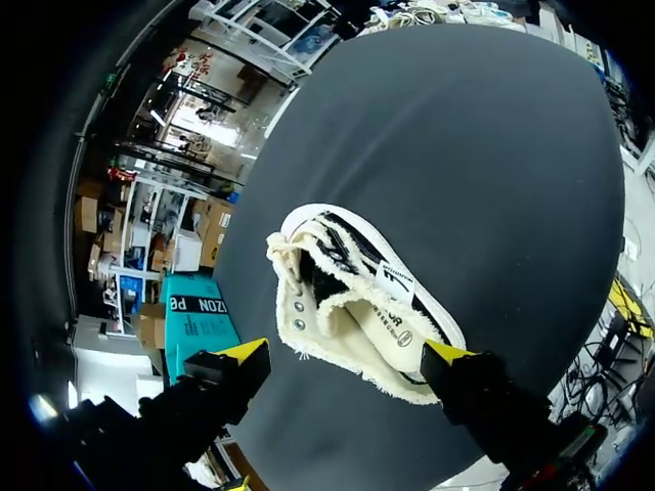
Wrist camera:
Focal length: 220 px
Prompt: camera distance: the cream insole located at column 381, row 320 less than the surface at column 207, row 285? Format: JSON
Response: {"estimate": true}

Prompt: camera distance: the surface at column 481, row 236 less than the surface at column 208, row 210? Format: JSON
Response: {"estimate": true}

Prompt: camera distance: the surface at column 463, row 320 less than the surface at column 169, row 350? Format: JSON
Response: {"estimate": true}

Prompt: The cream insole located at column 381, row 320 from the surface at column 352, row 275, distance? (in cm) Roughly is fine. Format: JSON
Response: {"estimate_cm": 7}

